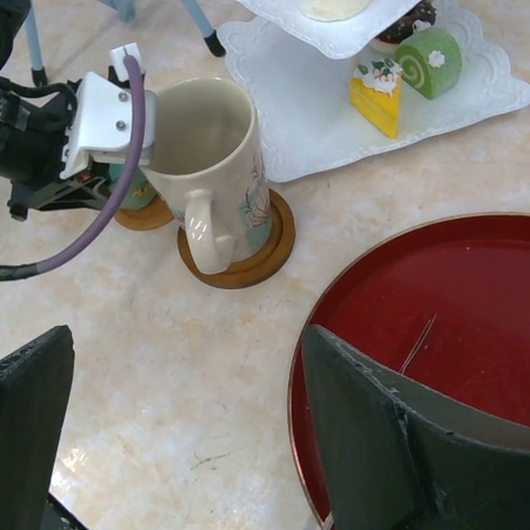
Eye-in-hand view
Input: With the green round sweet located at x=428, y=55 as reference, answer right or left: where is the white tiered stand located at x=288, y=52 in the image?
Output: left
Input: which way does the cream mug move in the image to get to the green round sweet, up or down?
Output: up
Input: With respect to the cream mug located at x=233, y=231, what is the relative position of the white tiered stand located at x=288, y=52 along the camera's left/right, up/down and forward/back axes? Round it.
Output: right 0.07 m, up 0.21 m, forward 0.16 m
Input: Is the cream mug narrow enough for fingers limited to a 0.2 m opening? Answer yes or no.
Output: yes
